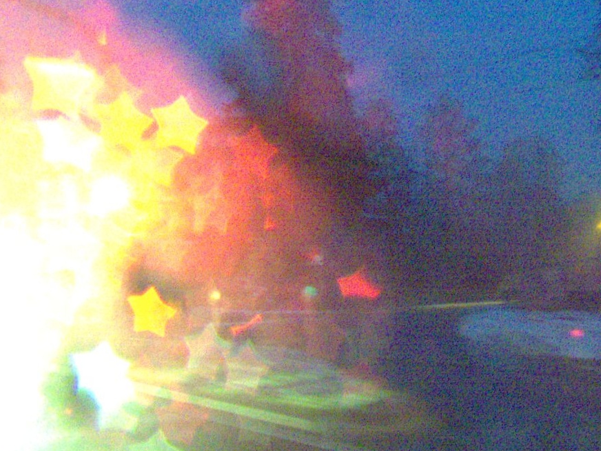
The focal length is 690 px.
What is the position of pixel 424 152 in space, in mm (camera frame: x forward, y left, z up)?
(73095, -13346, 7559)

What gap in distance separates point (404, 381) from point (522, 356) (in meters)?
3.62

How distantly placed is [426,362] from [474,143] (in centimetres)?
5908

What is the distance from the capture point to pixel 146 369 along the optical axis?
35.1ft

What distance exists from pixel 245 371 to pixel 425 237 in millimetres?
46303

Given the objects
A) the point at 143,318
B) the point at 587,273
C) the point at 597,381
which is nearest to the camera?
the point at 597,381

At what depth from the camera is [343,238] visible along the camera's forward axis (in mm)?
38227

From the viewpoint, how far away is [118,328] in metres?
26.0

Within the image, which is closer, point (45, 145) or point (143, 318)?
point (45, 145)

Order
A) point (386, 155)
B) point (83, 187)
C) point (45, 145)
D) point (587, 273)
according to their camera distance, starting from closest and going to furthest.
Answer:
point (45, 145), point (587, 273), point (83, 187), point (386, 155)

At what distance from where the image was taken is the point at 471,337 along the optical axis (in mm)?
17183

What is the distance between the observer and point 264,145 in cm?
4076

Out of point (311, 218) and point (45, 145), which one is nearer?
point (45, 145)

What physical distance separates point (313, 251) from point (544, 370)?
1025 inches

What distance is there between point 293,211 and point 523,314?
1773cm

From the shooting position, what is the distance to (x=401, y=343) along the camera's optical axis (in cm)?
1613

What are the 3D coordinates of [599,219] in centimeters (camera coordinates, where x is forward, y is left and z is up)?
(5373, -2441, 53)

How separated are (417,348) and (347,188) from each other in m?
24.7

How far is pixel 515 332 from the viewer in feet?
56.5

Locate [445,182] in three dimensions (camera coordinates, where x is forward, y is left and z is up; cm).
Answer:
(6942, -1490, 429)

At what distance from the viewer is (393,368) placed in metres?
11.9

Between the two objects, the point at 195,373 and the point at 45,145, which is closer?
the point at 195,373

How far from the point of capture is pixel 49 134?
1473cm
